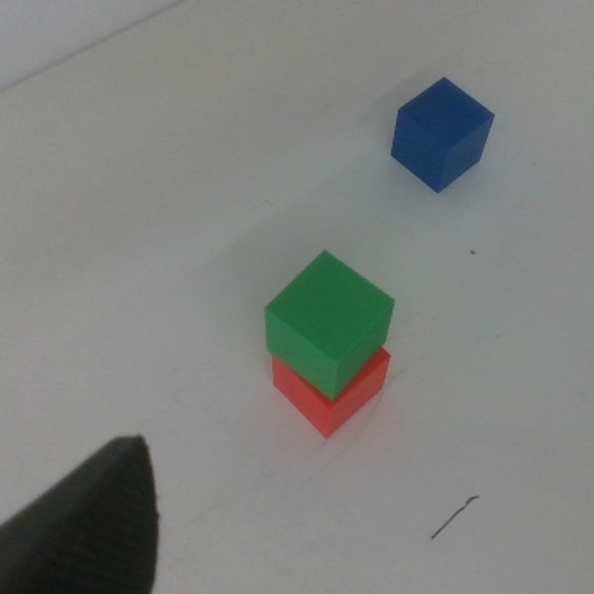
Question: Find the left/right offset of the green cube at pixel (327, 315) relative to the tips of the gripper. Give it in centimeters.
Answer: 2.2 centimeters to the left

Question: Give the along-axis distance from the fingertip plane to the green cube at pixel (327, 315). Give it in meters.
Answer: 0.251 meters

